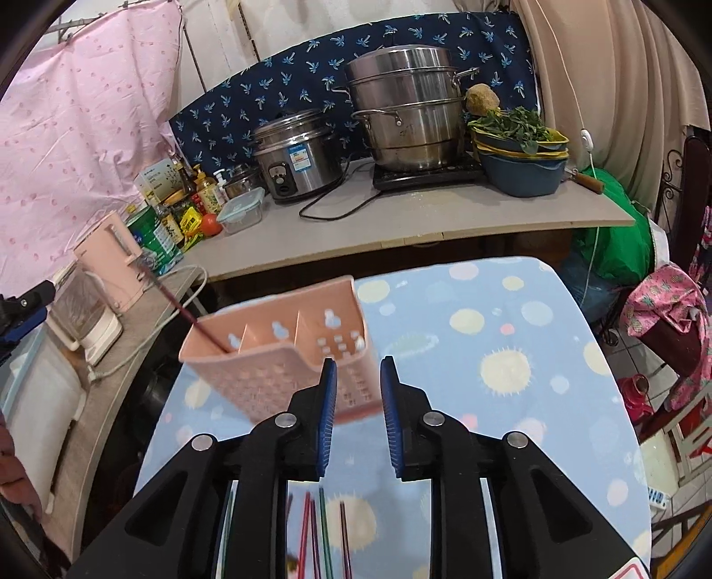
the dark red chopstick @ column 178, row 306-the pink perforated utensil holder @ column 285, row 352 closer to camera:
the pink perforated utensil holder
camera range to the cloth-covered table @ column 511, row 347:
0.300 m
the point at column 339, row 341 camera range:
0.295 m
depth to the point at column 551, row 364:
0.263 m
